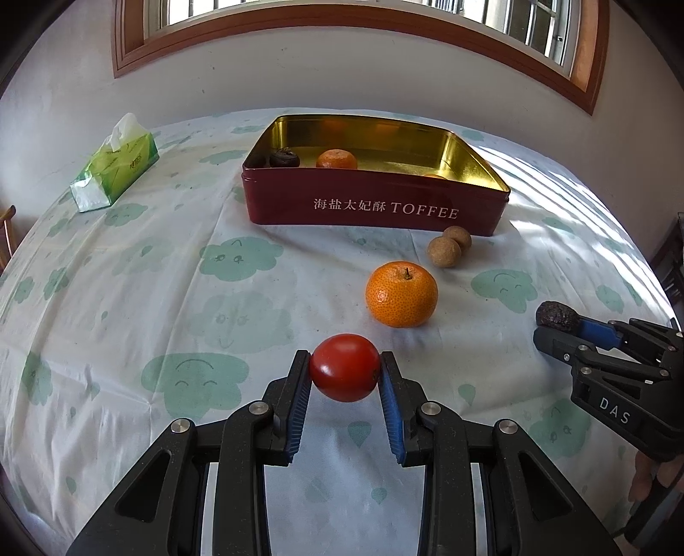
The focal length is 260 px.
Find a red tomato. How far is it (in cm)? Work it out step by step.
Location: (345, 362)
Edges: (344, 333), (344, 401)
Apparent size = 401 - 333 = 68 px
Real size ~ 2.9 cm
Distance from the camera = focal length * real size / apparent size = 260 * 2.9 / 68 = 11.1 cm
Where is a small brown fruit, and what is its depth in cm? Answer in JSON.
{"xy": [443, 249], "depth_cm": 17.9}
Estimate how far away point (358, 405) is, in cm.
12.6
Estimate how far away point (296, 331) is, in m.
0.152
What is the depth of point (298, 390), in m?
0.087
